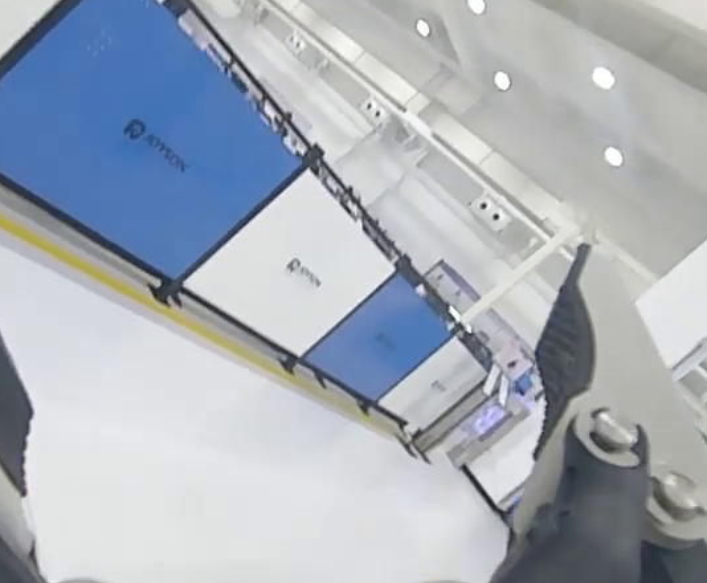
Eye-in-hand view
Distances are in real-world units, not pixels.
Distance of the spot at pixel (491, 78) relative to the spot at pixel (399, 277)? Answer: 22.2 feet.
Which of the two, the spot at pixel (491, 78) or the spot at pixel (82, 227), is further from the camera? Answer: The spot at pixel (491, 78).
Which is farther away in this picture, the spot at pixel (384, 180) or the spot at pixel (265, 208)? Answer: The spot at pixel (384, 180).
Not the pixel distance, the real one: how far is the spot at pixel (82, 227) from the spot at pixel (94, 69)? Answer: 2.6 feet.
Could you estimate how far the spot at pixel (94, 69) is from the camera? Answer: 7.4 feet.
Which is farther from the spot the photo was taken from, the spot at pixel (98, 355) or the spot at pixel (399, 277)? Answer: The spot at pixel (399, 277).
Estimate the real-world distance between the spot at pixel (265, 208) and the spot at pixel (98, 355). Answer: 4.3 feet.
